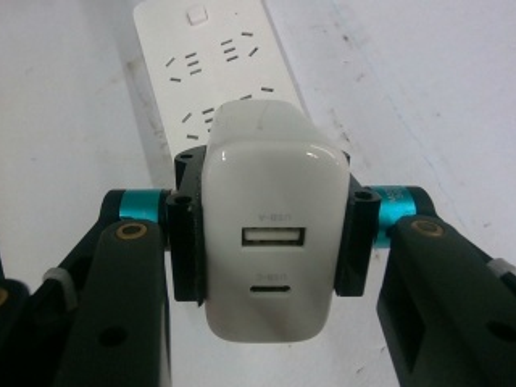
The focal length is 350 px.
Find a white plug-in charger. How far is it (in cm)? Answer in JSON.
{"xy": [274, 170], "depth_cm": 7.7}
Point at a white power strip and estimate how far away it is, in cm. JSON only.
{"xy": [212, 54], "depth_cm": 22.8}
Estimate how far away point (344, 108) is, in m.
0.239
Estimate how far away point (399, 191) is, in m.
0.094
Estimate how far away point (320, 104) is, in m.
0.242
